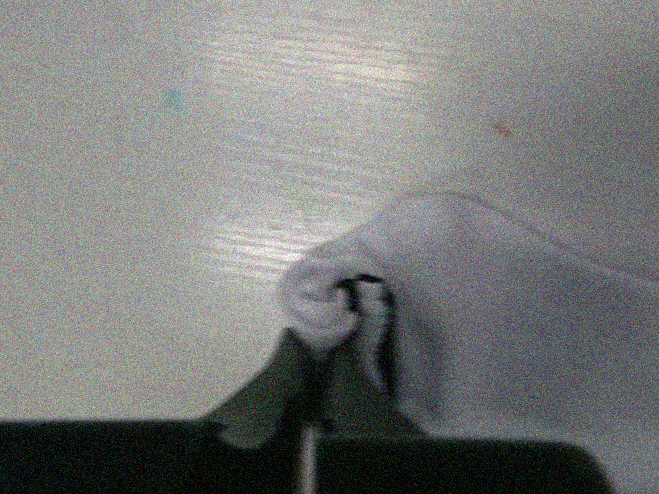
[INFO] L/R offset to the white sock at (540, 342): 68 millimeters right
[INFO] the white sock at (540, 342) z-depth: 151 millimeters
